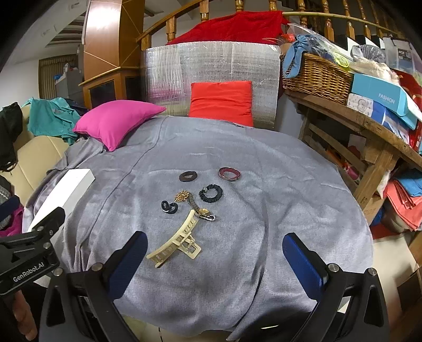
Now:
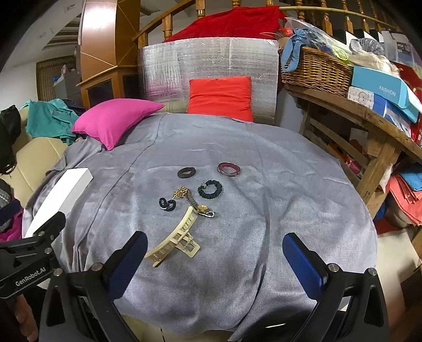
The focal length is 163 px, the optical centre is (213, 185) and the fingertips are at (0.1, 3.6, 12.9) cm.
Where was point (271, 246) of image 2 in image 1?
[269, 249]
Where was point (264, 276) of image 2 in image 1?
[262, 278]
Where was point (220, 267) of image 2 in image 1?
[220, 269]
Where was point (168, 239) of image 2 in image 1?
[171, 240]
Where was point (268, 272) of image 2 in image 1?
[266, 273]
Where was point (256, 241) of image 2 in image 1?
[255, 244]
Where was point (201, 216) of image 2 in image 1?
[202, 220]
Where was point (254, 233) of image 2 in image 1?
[253, 237]
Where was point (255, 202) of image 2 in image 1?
[254, 207]
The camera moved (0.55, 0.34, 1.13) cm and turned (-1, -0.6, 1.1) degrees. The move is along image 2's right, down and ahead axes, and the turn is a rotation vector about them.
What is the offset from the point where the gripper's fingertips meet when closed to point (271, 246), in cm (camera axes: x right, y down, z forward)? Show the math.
Match in image 1: (269, 249)
Lens distortion: too large to triangulate
Depth ≈ 22.9 cm
Right of the camera ≈ 8.9 cm
Down from the camera ≈ 9.5 cm
From the fingertips = (right, down, depth) - fingertips = (8.9, 9.5, 22.9) - (0.1, 3.6, 12.9) = (8.8, 5.9, 10.0) cm
Between the fingers? no
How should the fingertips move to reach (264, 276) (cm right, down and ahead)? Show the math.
Match in image 1: (262, 278)
Lens distortion: too large to triangulate
Depth ≈ 19.6 cm
Right of the camera ≈ 7.1 cm
Down from the camera ≈ 13.0 cm
From the fingertips = (right, down, depth) - fingertips = (7.1, 13.0, 19.6) - (0.1, 3.6, 12.9) = (7.0, 9.4, 6.7) cm
Between the fingers? no
